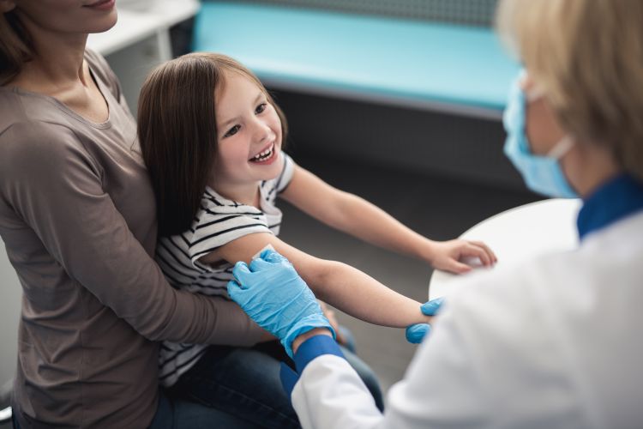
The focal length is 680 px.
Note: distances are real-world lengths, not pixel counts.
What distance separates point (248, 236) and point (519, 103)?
0.58 m

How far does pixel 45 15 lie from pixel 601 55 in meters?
0.89

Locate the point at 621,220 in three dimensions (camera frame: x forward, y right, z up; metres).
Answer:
(0.77, 0.34, -0.01)

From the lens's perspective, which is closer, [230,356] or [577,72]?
[577,72]

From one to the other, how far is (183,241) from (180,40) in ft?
5.85

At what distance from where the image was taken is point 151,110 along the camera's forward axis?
4.15ft

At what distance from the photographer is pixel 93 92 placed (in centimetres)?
133

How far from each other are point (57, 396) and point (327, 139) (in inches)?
86.4

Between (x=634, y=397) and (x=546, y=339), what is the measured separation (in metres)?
0.10

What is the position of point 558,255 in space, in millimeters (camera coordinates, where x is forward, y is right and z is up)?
(765, 265, -46)

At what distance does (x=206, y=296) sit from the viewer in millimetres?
1382

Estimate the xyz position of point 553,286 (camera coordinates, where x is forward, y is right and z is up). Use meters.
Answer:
(0.74, 0.25, -0.08)

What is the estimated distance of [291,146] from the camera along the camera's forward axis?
329 cm

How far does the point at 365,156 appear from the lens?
10.6ft

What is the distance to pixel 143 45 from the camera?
7.97 feet

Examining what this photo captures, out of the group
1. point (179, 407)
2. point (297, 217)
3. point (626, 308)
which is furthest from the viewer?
point (297, 217)

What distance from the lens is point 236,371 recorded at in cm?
142

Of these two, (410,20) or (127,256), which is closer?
(127,256)

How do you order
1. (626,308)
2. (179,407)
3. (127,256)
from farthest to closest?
(179,407), (127,256), (626,308)

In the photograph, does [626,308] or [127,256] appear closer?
[626,308]

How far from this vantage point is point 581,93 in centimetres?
72

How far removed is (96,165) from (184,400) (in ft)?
1.81

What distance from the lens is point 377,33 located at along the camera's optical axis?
285 cm
